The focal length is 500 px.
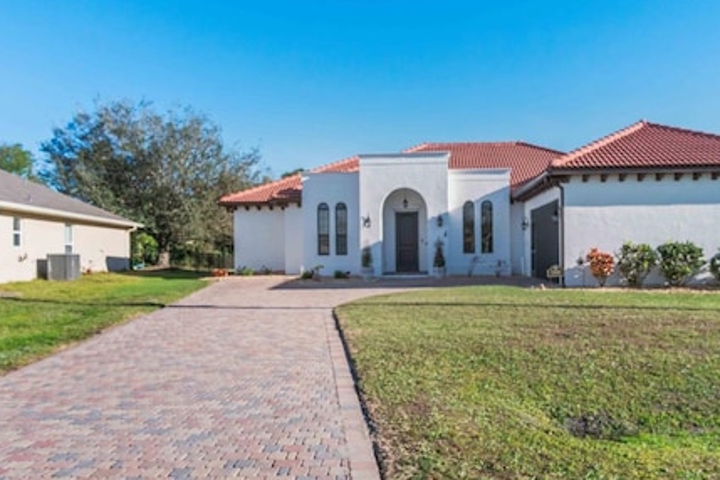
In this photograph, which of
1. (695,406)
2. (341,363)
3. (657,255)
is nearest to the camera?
(695,406)

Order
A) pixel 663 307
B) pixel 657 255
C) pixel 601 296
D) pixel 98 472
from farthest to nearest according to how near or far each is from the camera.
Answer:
1. pixel 657 255
2. pixel 601 296
3. pixel 663 307
4. pixel 98 472

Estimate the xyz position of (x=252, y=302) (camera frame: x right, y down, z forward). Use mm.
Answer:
(-2701, 1648, 13080)

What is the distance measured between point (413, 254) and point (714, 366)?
15276 millimetres

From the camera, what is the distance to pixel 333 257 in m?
20.5

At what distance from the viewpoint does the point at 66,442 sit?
4.43m

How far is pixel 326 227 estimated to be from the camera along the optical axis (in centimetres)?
2061

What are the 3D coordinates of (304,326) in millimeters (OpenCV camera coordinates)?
(-1020, 1673, 9615)

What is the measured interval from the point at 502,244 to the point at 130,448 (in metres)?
16.9

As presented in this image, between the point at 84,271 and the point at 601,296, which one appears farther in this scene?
the point at 84,271

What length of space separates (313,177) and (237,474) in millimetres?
17613

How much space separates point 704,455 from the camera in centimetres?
348

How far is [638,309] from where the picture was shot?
9203 millimetres

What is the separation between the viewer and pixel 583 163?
1395 centimetres

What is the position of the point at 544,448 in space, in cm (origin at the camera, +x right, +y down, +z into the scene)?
(144, 163, 368)

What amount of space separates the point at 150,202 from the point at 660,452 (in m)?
31.3

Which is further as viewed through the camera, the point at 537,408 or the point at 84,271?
the point at 84,271

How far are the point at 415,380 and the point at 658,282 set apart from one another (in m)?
11.6

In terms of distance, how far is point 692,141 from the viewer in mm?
15022

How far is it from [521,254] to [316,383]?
15242mm

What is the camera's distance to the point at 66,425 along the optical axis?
485 cm

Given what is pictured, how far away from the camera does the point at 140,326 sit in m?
10.1
